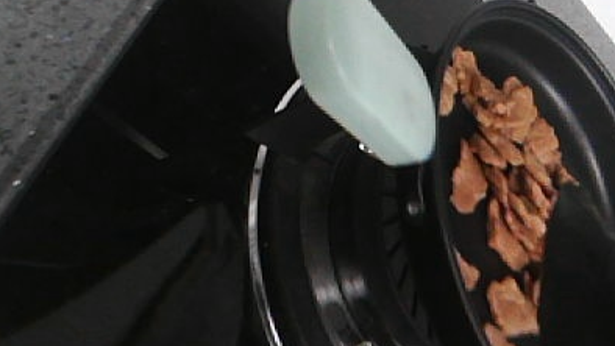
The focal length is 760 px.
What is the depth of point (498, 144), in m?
0.284
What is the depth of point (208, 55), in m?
0.288
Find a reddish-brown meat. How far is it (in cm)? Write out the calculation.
Location: (467, 176)
Edge pixels: (467, 213), (471, 152)
Size in pixels = sqrt((471 - 467)^2 + (213 - 152)^2) = 61 px
True size ≈ 2.2 cm
Depth = focal length * true size / size in pixels = 760 * 2.2 / 61 = 27.4 cm
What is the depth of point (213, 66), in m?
0.288
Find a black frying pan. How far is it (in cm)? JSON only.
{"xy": [512, 36], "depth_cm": 31.5}
